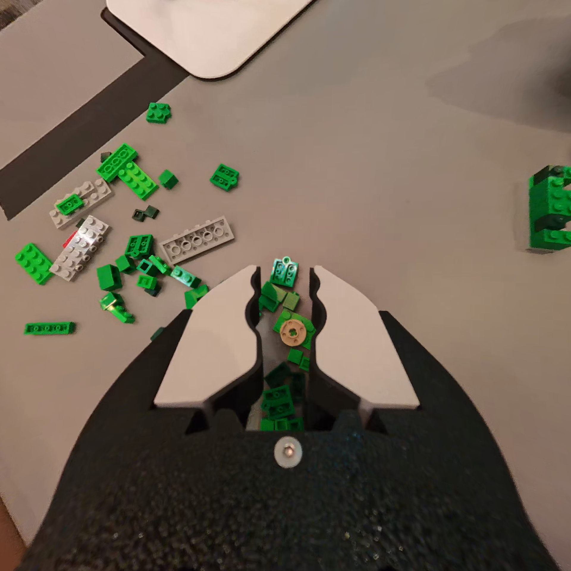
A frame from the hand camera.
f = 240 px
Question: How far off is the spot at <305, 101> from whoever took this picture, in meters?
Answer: The spot at <305, 101> sits about 0.19m away.

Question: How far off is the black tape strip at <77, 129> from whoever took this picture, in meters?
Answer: Its depth is about 0.20m.

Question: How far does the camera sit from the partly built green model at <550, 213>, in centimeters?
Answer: Estimated at 14cm.

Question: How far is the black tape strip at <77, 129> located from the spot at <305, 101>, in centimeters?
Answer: Around 19cm, point to point.

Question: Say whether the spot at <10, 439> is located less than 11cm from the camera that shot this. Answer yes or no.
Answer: no

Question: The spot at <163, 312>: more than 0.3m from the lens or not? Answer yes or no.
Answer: no

